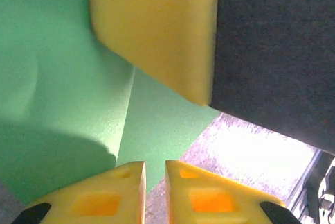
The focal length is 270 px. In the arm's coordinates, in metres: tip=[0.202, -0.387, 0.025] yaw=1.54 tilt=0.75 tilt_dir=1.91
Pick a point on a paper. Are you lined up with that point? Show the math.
Paper: at (15, 46)
Where the gripper would land if lowered vertically: (136, 164)
Offset right in the image ≈ -0.037 m
Offset up in the image ≈ 0.046 m
Image right, in the arm's axes = (cos(yaw), sin(yaw)) = (cos(1.54), sin(1.54)) = (0.031, 1.000)
Image up, in the arm's axes = (-sin(yaw), cos(yaw)) = (-1.000, 0.031)
Move = offset right · image right + offset up · image up = -0.037 · (0.031, 1.000) + 0.046 · (-1.000, 0.031) = (-0.047, -0.036) m
Target = tip + move = (0.202, -0.387) + (-0.047, -0.036) = (0.155, -0.423) m
Distance to move = √((-0.047)² + (-0.036)²) = 0.059 m
Lined up (within 0.02 m)? 0.059 ≥ 0.02, so no
